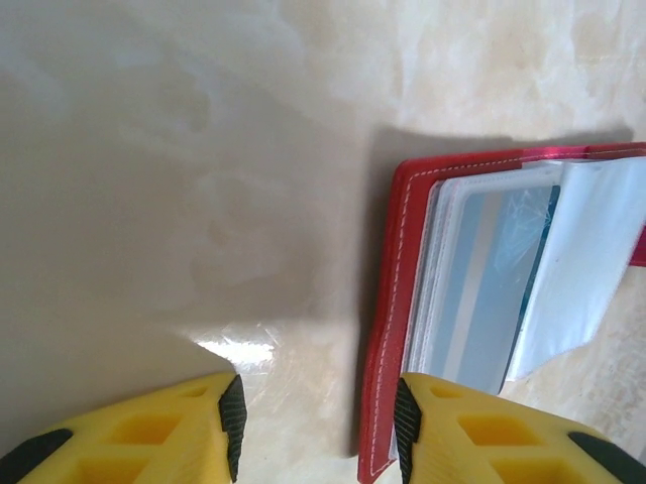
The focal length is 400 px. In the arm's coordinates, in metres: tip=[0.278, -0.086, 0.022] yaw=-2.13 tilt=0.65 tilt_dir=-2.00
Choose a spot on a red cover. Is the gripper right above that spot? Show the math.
Red cover: at (416, 175)
Spot straight below the gripper: (293, 365)
Error right in the picture ≈ 0.027 m
Error up in the picture ≈ 0.048 m
Picture right, in the arm's axes = (cos(yaw), sin(yaw)) = (cos(-2.13), sin(-2.13)) = (-0.531, -0.848)
Picture up, in the arm's axes = (-sin(yaw), cos(yaw)) = (0.848, -0.531)
Move = error right · picture right + error up · picture up = 0.027 · (-0.531, -0.848) + 0.048 · (0.848, -0.531) = (0.026, -0.048) m
Target = tip + move = (0.278, -0.086) + (0.026, -0.048) = (0.304, -0.134) m
Length of the move = √(0.026² + (-0.048)²) = 0.055 m
Lined up (within 0.02 m)? 0.055 ≥ 0.02, so no
